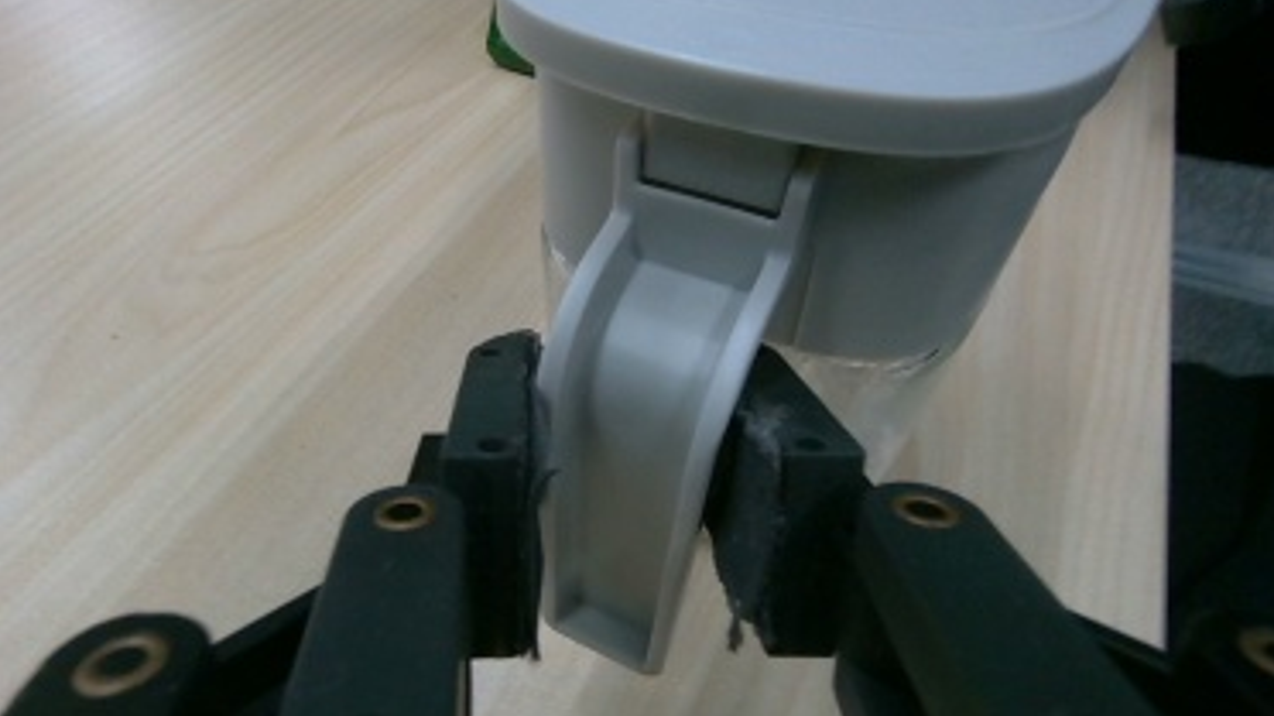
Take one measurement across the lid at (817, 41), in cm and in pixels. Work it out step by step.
Physical size ≈ 5.3 cm
Endpoints: (511, 41), (1135, 41)
Size in pixels = 1135 - 511 = 624 px
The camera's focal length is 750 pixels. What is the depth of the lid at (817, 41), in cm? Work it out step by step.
Distance from the camera = focal length * physical size / size in pixels = 750 * 5.3 / 624 = 6.4 cm
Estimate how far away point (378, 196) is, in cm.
24.1
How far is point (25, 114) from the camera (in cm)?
27.8
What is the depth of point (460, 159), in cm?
25.4
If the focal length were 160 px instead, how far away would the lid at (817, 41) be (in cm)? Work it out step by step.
Distance from the camera = focal length * physical size / size in pixels = 160 * 5.3 / 624 = 1.4 cm
